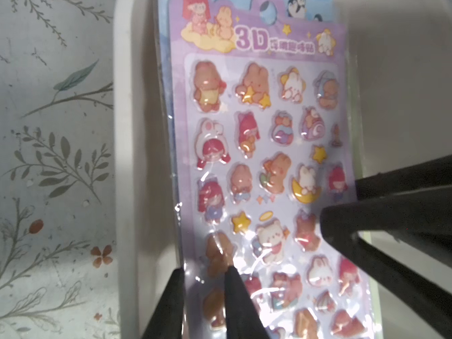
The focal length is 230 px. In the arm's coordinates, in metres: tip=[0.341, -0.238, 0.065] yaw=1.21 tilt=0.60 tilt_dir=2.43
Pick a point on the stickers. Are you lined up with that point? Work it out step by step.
Stickers: at (262, 144)
Spot straight below the gripper: (203, 278)
Gap right in the image ≈ 0.027 m
Gap up in the image ≈ 0.053 m
Image right, in the arm's axes = (cos(yaw), sin(yaw)) = (cos(1.21), sin(1.21)) = (0.353, 0.936)
Image up, in the arm's axes = (-sin(yaw), cos(yaw)) = (-0.936, 0.353)
Move = gap right × image right + gap up × image up = 0.027 × (0.353, 0.936) + 0.053 × (-0.936, 0.353) = (-0.040, 0.044) m
Target = tip + move = (0.341, -0.238) + (-0.040, 0.044) = (0.301, -0.194) m
Length of the move = √((-0.040)² + 0.044²) = 0.059 m
Lined up (within 0.02 m)? 0.059 ≥ 0.02, so no
